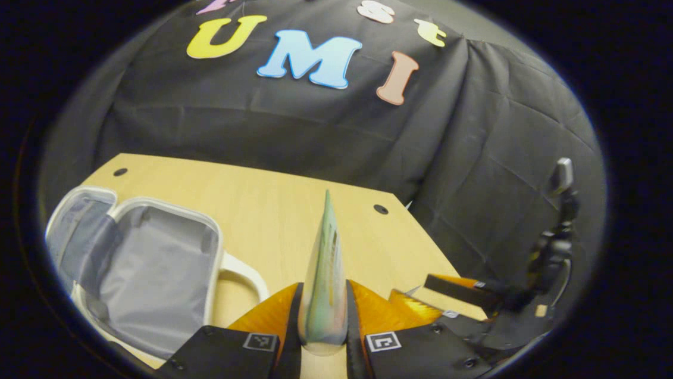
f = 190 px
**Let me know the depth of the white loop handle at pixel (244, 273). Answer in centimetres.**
23.8 centimetres from the camera.

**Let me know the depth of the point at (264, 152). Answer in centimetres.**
80.2 centimetres from the camera.

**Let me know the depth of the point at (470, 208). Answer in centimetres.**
72.7 centimetres from the camera.

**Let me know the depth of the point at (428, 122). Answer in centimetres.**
81.1 centimetres from the camera.

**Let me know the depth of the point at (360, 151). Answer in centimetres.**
89.4 centimetres from the camera.

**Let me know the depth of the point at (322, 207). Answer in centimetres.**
57.0 centimetres from the camera.

